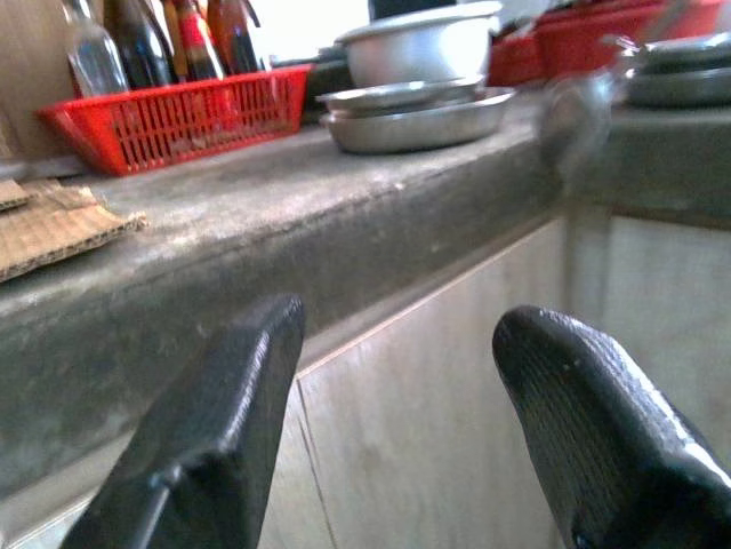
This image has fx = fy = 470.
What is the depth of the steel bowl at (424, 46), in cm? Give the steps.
Real size ≈ 19.2 cm
Edges: (349, 58), (490, 37)
Size in pixels = √((490 − 349)² + (58 − 37)²) = 143 px
Distance = focal length × real size ÷ size in pixels = 470 × 19.2 ÷ 143 = 63.1 cm
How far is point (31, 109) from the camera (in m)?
0.624
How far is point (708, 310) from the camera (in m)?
0.424
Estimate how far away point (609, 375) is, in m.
0.067
